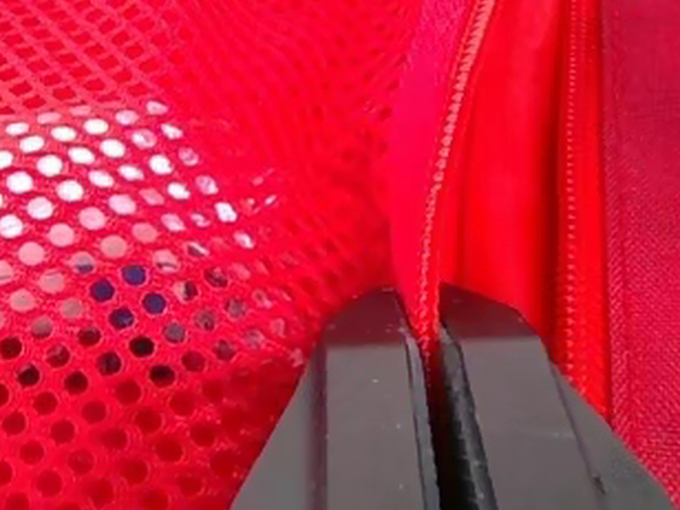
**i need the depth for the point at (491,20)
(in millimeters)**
115 mm

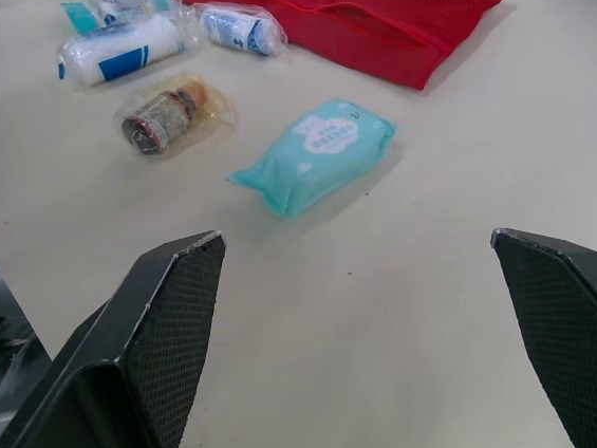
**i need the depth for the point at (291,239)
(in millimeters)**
207 mm

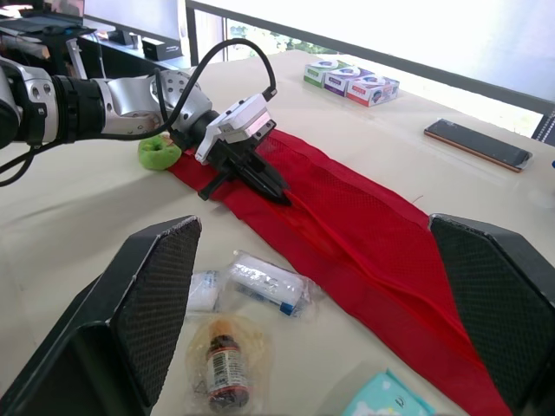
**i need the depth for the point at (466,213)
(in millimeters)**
396 mm

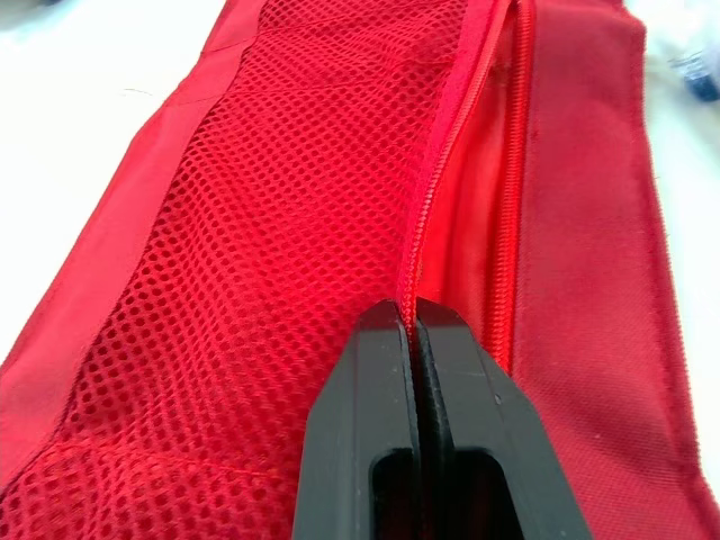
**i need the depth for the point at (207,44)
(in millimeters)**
205 mm

